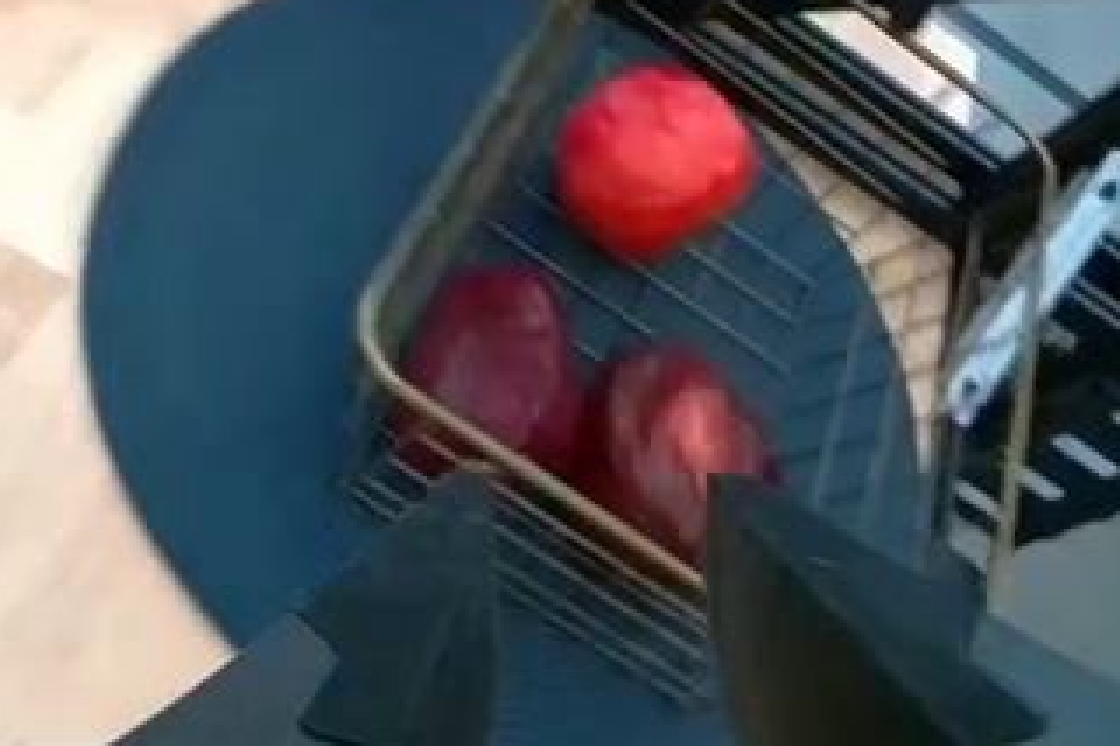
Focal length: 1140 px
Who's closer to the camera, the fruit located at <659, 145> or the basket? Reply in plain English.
the fruit
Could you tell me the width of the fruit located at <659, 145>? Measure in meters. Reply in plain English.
0.08 m, roughly.
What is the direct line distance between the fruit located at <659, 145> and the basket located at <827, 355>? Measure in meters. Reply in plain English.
Just about 0.15 m.
